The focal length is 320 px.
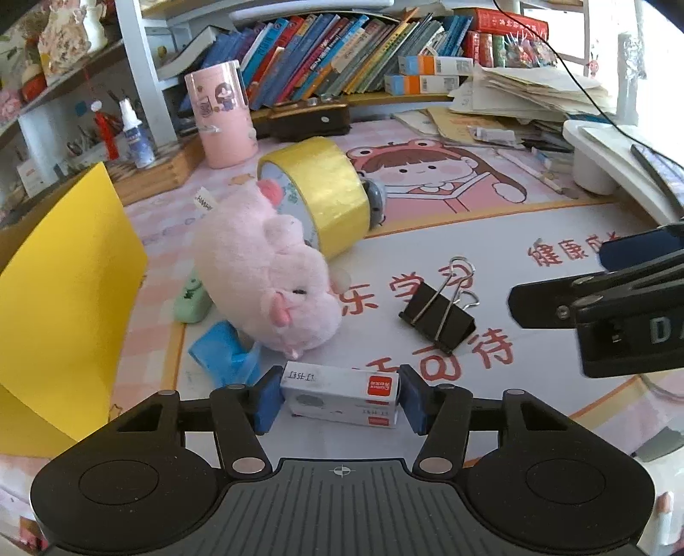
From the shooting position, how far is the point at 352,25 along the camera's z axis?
0.45 metres

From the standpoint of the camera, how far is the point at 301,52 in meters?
0.49

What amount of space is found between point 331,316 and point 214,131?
0.38 meters

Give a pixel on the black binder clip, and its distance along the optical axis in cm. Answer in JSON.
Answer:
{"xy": [438, 314], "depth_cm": 18.1}

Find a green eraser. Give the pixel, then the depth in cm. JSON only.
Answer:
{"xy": [193, 299], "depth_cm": 21.5}

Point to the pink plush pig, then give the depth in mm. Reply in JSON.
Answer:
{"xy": [265, 273], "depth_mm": 161}

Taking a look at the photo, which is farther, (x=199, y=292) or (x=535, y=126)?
(x=535, y=126)

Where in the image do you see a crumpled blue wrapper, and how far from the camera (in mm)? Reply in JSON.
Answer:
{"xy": [225, 355], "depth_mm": 165}

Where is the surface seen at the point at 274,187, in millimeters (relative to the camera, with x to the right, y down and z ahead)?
(-42, -65, 181)

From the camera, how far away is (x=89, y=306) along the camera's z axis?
175 millimetres

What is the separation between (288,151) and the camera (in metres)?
0.20

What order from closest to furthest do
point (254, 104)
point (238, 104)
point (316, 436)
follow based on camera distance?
point (316, 436), point (238, 104), point (254, 104)

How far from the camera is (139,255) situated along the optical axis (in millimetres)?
266

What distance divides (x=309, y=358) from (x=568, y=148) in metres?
0.48

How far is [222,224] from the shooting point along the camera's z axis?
0.550 ft

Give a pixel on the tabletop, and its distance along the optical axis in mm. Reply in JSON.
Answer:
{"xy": [535, 377], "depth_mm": 157}

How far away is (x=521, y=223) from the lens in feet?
0.85

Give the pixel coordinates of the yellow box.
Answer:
[64, 299]

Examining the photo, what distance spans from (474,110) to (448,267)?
1.352ft

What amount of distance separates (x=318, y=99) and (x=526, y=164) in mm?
343

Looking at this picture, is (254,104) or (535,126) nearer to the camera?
(535,126)

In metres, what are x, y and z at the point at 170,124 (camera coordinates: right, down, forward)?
(-0.328, -0.323, 0.478)

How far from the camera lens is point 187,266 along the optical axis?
270mm
